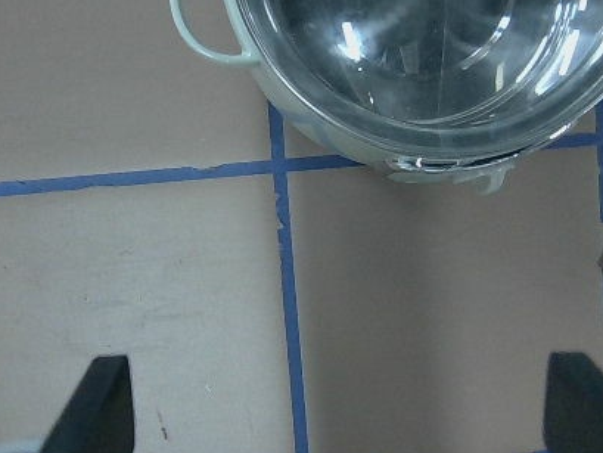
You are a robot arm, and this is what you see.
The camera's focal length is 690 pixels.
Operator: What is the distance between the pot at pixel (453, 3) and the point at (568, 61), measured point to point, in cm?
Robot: 9.1 centimetres
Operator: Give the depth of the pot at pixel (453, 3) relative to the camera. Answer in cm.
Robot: 45.2 centimetres
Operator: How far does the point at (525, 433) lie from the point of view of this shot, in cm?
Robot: 52.7 centimetres
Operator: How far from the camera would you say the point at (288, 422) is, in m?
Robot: 0.520 metres
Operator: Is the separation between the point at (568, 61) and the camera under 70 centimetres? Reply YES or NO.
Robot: YES
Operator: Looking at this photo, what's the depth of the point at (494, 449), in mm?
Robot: 528 millimetres
